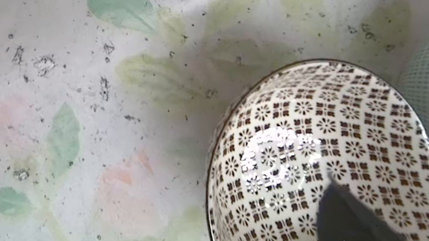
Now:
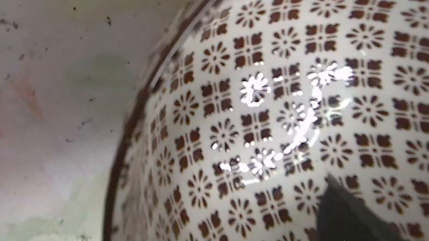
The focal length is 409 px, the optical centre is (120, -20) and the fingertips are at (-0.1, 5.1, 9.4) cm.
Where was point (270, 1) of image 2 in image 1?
[272, 105]
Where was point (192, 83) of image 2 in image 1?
[233, 152]
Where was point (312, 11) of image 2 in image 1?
[295, 111]
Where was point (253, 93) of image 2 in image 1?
[269, 160]
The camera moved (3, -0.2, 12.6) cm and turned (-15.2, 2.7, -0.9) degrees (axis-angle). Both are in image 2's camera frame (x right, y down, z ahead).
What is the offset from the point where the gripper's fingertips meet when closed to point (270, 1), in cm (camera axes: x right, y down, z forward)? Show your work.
In image 1: (272, 105)
Lens distortion: small
With the camera's turn undone = (272, 105) rotated by (15.2, -2.7, 0.9) degrees = (243, -6)
Shift in x = 243 - 270 = -27 px
Pixels from centre = 243 - 120 = 123 px
Depth = (focal length · move right - pixels from centre · move ahead) / shift = (409 · 3 - 123 · 12.6) / (-27) = (1227 - 1549.8) / (-27) = -322.8 / (-27) = 12.0 cm
Right of the camera = (x - centre x) · depth / focal length = (270 - 120) · 12.0 / 409 = 4.4 cm
Down from the camera = (y - centre y) · depth / focal length = (1 - (-20)) · 12.0 / 409 = 0.6 cm
From the fingertips = (right, down, depth) - fingertips = (4.4, 0.6, 12.0) - (-0.1, 5.1, 9.4) = (4.5, -4.5, 2.6) cm
If I closed now, would that point be between the fingertips? no
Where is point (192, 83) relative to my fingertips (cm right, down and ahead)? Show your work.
In image 1: (233, 152)
Lens distortion: small, but non-square pixels can throw off triangulation
Depth by eye ≈ 12.4 cm
Right of the camera ≈ 2.2 cm
Down from the camera ≈ 2.9 cm
From the fingertips = (right, down, depth) - fingertips = (2.2, 2.9, 12.4) - (-0.1, 5.1, 9.4) = (2.3, -2.2, 3.0) cm
If I closed now, would that point be between the fingertips? no
